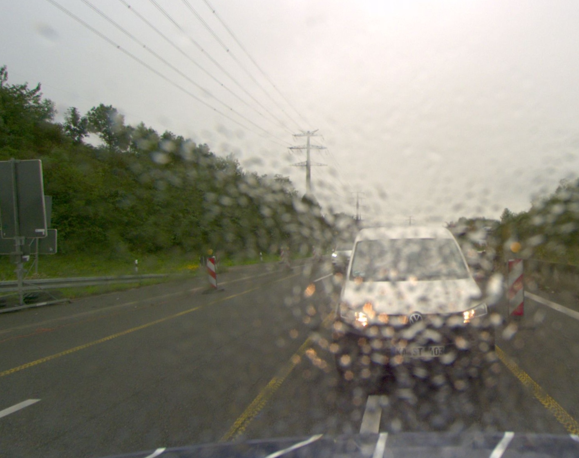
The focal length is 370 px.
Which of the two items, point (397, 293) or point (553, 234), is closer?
point (397, 293)

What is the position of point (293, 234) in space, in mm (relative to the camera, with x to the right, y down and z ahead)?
(1436, 885, 59136)

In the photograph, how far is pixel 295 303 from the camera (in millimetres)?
10777

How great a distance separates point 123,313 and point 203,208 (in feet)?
107

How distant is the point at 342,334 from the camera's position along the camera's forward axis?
391 cm

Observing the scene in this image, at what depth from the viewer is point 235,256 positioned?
41.6m

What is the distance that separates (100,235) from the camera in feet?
105

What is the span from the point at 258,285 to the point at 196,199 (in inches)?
1214

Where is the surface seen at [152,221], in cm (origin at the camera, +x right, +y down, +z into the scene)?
(-1077, -53, 3551)

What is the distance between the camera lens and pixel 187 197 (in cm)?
4560

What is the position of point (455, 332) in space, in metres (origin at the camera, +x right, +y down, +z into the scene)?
(1.62, 1.01, 3.31)

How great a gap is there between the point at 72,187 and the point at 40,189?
2355 cm

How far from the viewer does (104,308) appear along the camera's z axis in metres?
12.1

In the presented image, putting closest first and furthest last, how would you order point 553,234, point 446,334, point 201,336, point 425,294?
1. point 446,334
2. point 425,294
3. point 201,336
4. point 553,234

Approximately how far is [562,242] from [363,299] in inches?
2935

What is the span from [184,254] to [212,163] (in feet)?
110

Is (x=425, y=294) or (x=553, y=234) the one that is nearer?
(x=425, y=294)

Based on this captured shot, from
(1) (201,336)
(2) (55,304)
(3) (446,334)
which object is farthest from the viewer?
(2) (55,304)

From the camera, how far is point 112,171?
138 feet

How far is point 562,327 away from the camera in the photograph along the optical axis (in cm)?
510

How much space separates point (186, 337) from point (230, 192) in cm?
4665

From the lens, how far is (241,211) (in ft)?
172

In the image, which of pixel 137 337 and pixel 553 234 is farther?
pixel 553 234
